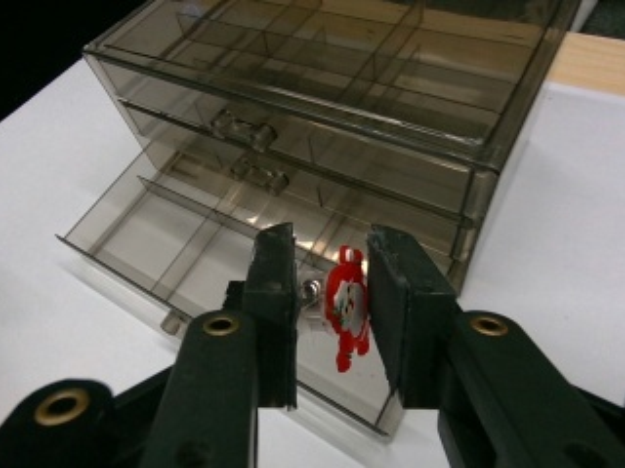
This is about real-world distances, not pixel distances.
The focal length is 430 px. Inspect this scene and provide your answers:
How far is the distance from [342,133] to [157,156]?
0.177 meters

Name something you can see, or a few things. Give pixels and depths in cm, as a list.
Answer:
- drawer cabinet (323, 125): 18.0 cm

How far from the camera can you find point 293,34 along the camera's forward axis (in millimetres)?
273

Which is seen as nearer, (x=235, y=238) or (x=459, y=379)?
(x=459, y=379)

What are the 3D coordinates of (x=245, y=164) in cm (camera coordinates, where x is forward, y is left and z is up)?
(23.6, 3.8, 3.9)

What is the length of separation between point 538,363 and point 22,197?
1.241 feet

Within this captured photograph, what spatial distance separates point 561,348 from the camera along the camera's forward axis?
0.212 meters

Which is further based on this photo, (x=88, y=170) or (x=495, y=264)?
(x=88, y=170)

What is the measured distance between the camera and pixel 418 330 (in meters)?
0.075

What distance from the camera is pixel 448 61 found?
0.263 metres

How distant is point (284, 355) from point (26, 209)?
331 millimetres

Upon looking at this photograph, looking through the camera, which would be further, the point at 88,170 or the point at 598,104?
the point at 88,170

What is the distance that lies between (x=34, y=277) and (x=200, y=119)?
167 millimetres

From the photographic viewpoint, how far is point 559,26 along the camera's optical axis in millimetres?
187

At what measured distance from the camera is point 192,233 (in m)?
0.283

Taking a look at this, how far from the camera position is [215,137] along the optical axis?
234mm

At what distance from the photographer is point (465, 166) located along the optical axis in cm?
15.4

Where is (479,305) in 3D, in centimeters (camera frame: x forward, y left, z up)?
(23.0, -8.9, -3.8)
